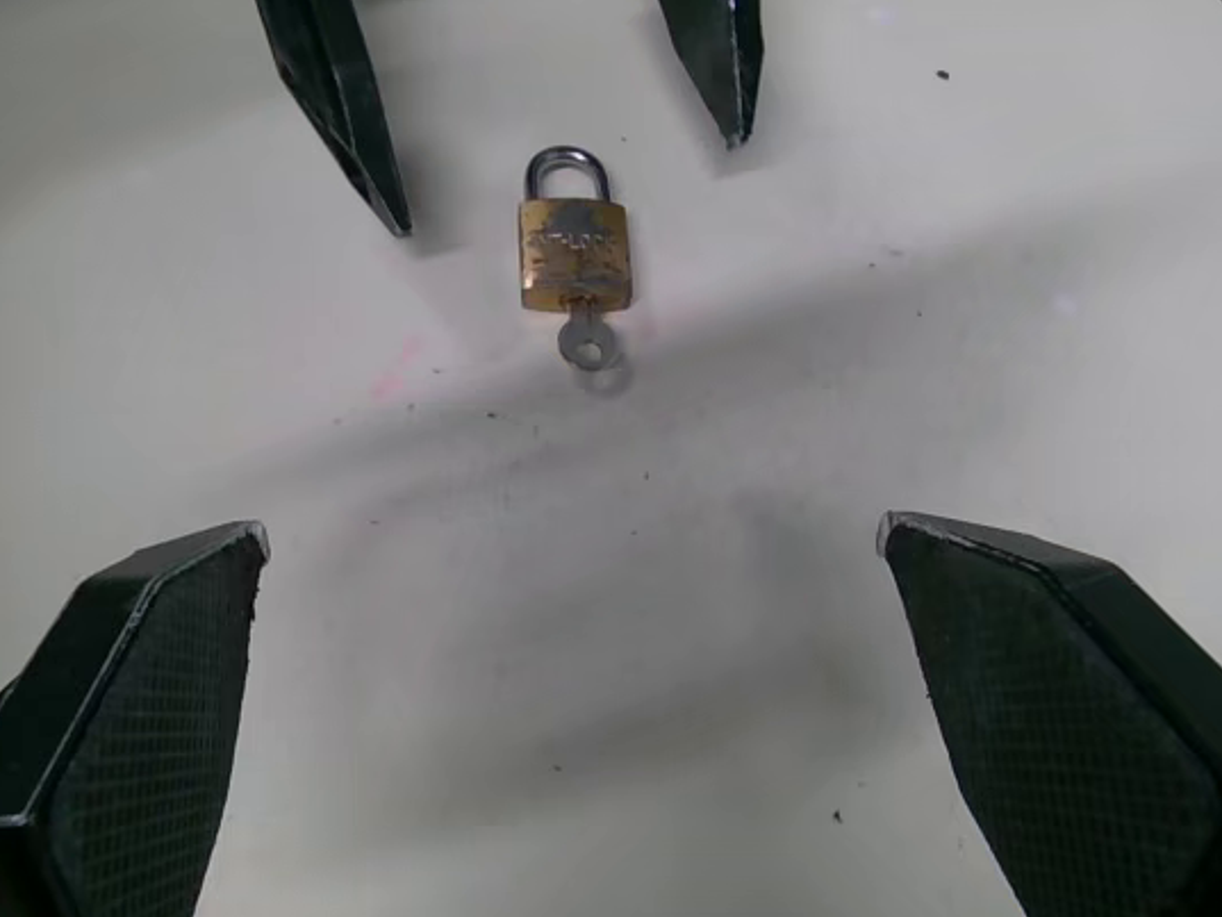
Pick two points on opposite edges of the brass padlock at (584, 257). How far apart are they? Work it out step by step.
Physical size ≈ 2.3 cm
Endpoints: (523, 260), (630, 256)
Size in pixels = sqrt((630 - 523)^2 + (260 - 256)^2) = 107 px
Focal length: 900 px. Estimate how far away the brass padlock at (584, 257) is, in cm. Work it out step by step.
Depth = focal length * physical size / size in pixels = 900 * 2.3 / 107 = 19.3 cm
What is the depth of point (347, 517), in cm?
17.0
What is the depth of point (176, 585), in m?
0.08
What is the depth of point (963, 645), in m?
0.09
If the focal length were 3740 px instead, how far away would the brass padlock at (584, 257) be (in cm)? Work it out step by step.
Depth = focal length * physical size / size in pixels = 3740 * 2.3 / 107 = 80.4 cm
